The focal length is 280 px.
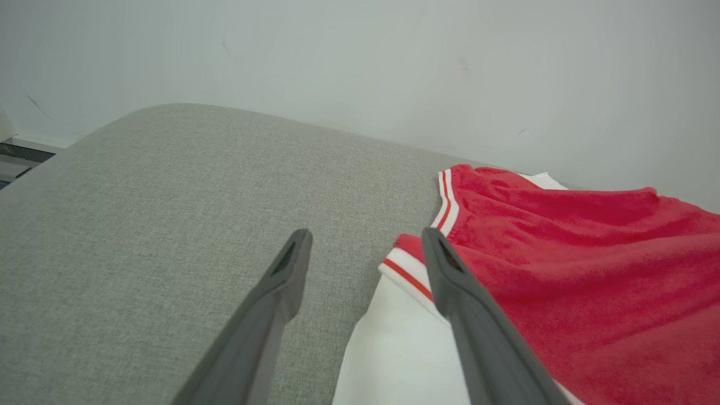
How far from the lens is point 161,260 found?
0.17m

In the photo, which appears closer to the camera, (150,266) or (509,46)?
(150,266)

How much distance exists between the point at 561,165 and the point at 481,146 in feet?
0.61

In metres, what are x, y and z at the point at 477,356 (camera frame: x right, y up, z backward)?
(0.027, -0.036, -0.061)

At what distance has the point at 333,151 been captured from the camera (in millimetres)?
309

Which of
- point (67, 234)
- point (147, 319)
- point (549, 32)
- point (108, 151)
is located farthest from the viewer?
point (549, 32)

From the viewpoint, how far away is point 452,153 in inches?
22.94

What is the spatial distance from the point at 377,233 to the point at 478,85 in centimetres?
41.6

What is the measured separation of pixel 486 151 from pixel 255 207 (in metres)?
0.51

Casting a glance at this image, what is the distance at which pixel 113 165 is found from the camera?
23.9cm

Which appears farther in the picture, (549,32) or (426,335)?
(549,32)

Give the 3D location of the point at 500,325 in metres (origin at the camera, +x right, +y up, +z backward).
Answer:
(0.033, -0.030, -0.062)

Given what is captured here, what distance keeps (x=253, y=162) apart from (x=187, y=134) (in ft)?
0.31

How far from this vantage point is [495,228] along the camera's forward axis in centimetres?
23.4

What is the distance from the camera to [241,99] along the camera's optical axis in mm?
548

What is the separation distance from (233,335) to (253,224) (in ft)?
0.50

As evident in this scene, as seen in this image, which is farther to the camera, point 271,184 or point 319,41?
point 319,41

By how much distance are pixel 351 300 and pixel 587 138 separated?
2.034 feet

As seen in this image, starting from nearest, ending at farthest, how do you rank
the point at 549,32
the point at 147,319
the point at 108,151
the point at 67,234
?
the point at 147,319 < the point at 67,234 < the point at 108,151 < the point at 549,32

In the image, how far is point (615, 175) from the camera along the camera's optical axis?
1.928 ft

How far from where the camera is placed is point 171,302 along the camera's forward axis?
0.15 m

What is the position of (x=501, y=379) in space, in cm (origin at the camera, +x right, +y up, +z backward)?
(2.9, -3.8, -5.5)

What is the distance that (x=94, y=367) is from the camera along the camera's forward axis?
0.407 feet
